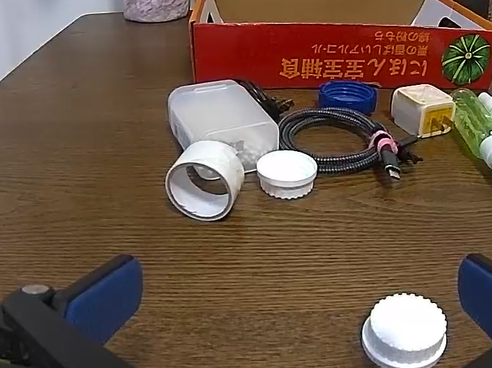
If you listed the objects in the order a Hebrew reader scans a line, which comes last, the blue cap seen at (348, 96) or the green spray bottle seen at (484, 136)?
the blue cap
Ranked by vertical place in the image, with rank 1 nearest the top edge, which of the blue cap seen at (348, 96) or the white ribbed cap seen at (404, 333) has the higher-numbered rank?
the white ribbed cap
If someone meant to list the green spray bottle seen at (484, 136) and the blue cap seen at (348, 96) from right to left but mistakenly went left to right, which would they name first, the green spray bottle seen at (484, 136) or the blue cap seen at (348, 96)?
the blue cap
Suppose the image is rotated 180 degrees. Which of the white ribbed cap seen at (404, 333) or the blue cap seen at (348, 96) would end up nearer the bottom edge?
the blue cap
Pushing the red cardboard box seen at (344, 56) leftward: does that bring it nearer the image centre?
yes
